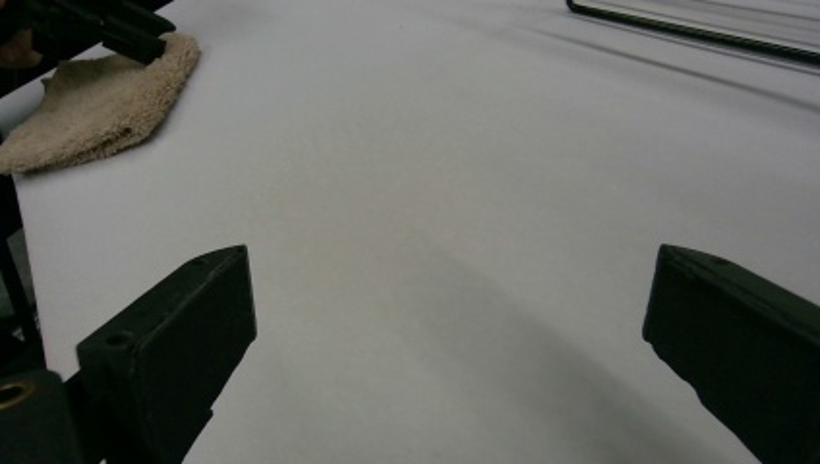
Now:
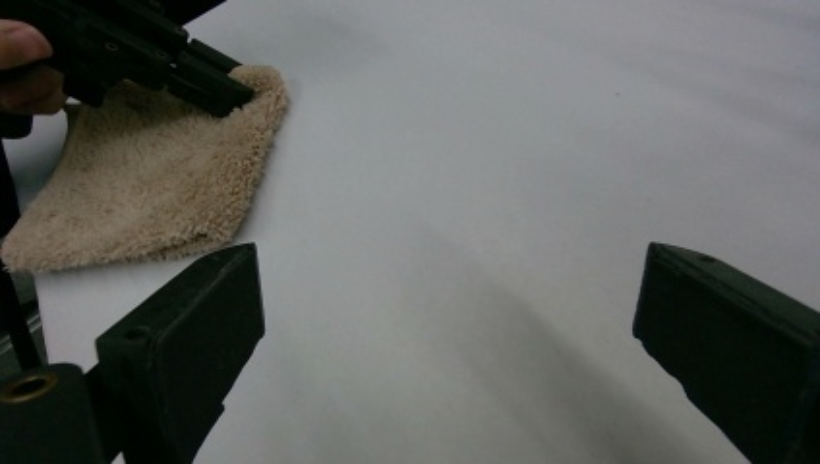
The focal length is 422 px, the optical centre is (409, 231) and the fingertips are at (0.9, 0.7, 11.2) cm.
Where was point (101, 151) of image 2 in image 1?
[63, 99]
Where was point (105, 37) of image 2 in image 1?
[51, 2]
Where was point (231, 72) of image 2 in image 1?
[158, 35]
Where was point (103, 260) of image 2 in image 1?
[62, 156]
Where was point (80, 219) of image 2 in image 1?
[46, 135]
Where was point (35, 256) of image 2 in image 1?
[15, 158]
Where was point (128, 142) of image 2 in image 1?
[83, 91]
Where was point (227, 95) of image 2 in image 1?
[145, 44]
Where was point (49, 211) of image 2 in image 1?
[25, 133]
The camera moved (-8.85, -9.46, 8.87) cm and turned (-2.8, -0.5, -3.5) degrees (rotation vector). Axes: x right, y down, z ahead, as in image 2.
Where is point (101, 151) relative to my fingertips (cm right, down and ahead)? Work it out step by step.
Match in image 1: (63, 99)
Lens distortion: small
Corrected for the turn = (63, 99) rotated by (2.8, 0.5, 3.5) degrees = (72, 56)
Parallax in y = 56 - 151 = -95 px
Pixels from centre = 56 - 231 = -175 px
Depth = (focal length × move down - pixels from centre × move ahead) / parallax = (422 × (-9.46) - (-175) × 8.87) / (-95) = (-3992.12 - (-1552.25)) / (-95) = -2439.87 / (-95) = 25.7 cm
Right of the camera ≈ -19.0 cm
Down from the camera ≈ -4.9 cm
From the fingertips = (right, down, depth) - fingertips = (-19.0, -4.9, 25.7) - (0.9, 0.7, 11.2) = (-19.9, -5.6, 14.5) cm
Between the fingers? no
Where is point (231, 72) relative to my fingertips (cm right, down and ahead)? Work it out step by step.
Match in image 1: (158, 35)
Lens distortion: small
Corrected for the turn = (158, 35) rotated by (2.8, 0.5, 3.5) degrees = (170, -5)
Parallax in y = -5 - 72 = -77 px
Pixels from centre = -5 - 231 = -236 px
Depth = (focal length × move down - pixels from centre × move ahead) / parallax = (422 × (-9.46) - (-236) × 8.87) / (-77) = (-3992.12 - (-2093.32)) / (-77) = -1898.8 / (-77) = 24.7 cm
Right of the camera = (x - centre x) × depth / focal length = (231 - 409) × 24.7 / 422 = -10.4 cm
Down from the camera = (y - centre y) × depth / focal length = (72 - 231) × 24.7 / 422 = -9.3 cm
From the fingertips = (right, down, depth) - fingertips = (-10.4, -9.3, 24.7) - (0.9, 0.7, 11.2) = (-11.3, -10.0, 13.5) cm
Between the fingers? no
